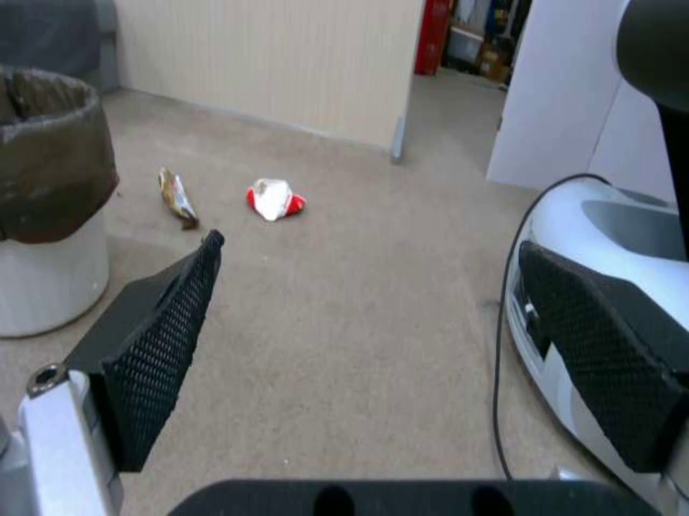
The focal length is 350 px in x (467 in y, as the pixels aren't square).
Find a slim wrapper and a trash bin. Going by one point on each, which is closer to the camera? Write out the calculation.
Slim wrapper: pixel (176, 196), depth: about 90.5 cm
Trash bin: pixel (43, 214), depth: about 48.5 cm
Comparison: 48.5 < 90.5
Closer to the camera: trash bin
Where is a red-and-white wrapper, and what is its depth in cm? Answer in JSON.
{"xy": [275, 198], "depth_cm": 94.6}
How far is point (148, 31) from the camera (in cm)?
145.2
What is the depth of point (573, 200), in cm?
63.6
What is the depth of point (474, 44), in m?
3.834
